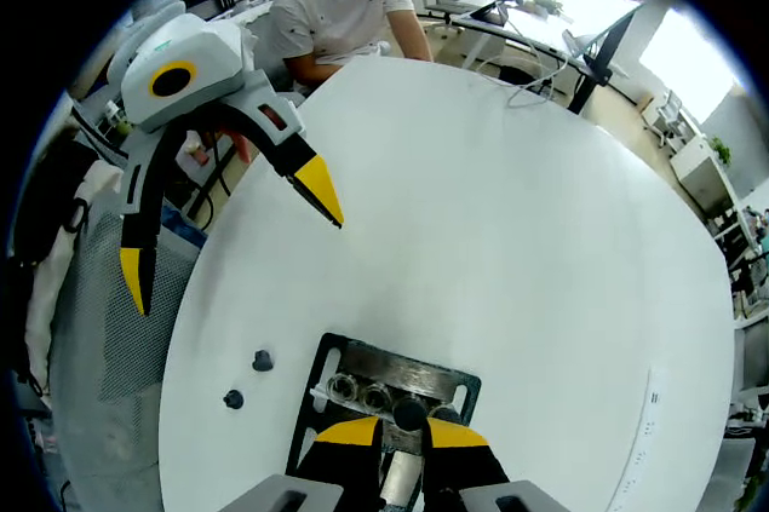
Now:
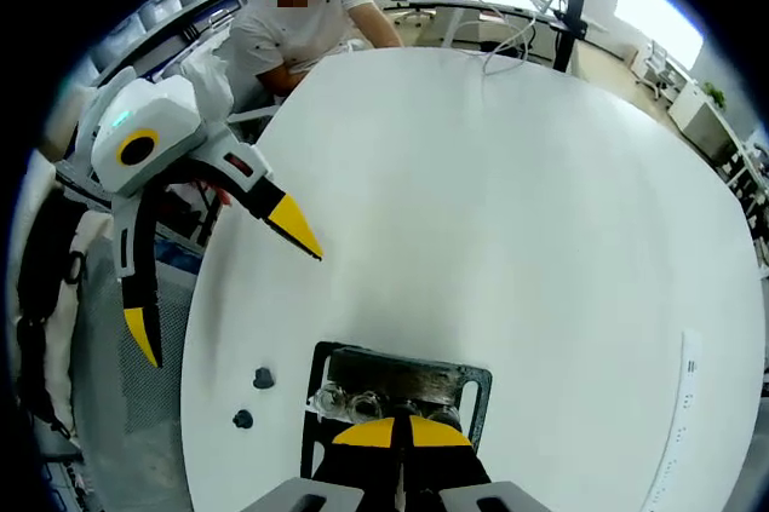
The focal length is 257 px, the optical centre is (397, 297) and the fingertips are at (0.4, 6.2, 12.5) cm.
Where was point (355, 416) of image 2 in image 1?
[365, 406]
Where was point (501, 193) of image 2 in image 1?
[507, 218]
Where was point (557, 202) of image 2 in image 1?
[554, 235]
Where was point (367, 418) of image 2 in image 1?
[373, 409]
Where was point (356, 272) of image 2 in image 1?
[364, 265]
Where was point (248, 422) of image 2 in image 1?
[238, 403]
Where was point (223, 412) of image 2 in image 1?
[212, 389]
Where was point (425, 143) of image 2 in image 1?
[445, 160]
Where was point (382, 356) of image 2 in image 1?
[386, 352]
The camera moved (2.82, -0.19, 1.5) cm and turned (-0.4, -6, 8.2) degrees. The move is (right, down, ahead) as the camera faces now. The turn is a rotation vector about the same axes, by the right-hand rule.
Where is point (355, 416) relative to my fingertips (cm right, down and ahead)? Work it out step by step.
Same point in image 1: (365, 406)
Lens distortion: small
Without the rotation = (365, 406) rotated by (0.4, 6, -8.2) degrees = (408, 405)
Parallax in x = 408 − 355 = 53 px
Pixels from centre = 408 − 397 = 11 px
Depth = (focal length × move right − pixels from centre × move ahead) ÷ parallax = (257 × 2.82 − 11 × 1.5) ÷ 53 = (724.74 − 16.5) ÷ 53 = 708.24 ÷ 53 = 13.4 cm
Right of the camera ≈ -2.4 cm
Down from the camera ≈ 6.8 cm
From the fingertips = (right, down, depth) − fingertips = (-2.4, 6.8, 13.4) − (0.4, 6.2, 12.5) = (-2.8, 0.6, 0.9) cm
Between the fingers? maybe
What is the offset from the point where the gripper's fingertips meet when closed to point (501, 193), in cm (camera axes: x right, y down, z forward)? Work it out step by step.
Same point in image 1: (507, 218)
Lens distortion: noticeable, but triangulation still works here
Without the rotation = (507, 218) rotated by (0.4, 6, -8.2) degrees = (527, 194)
Parallax in x = 527 − 501 = 26 px
Pixels from centre = 527 − 397 = 130 px
Depth = (focal length × move right − pixels from centre × move ahead) ÷ parallax = (257 × 2.82 − 130 × 1.5) ÷ 26 = (724.74 − 195) ÷ 26 = 529.74 ÷ 26 = 20.4 cm
Right of the camera ≈ 9.4 cm
Down from the camera ≈ -9.4 cm
From the fingertips = (right, down, depth) − fingertips = (9.4, -9.4, 20.4) − (0.4, 6.2, 12.5) = (9.0, -15.6, 7.9) cm
Between the fingers? no
